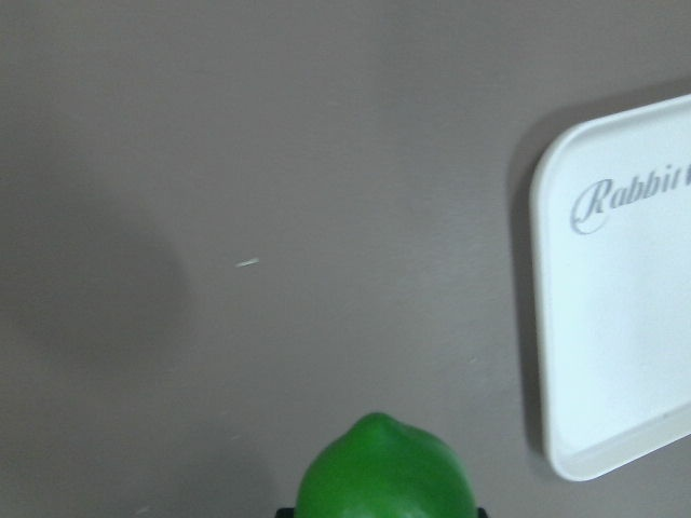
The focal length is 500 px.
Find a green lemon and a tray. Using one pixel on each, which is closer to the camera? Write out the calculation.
Green lemon: pixel (387, 469), depth ≈ 12.0 cm
Tray: pixel (610, 194), depth ≈ 27.4 cm
Comparison: 12.0 < 27.4
Closer to the camera: green lemon
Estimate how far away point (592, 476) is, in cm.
31.5
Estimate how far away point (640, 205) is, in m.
0.28
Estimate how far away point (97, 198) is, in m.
0.20
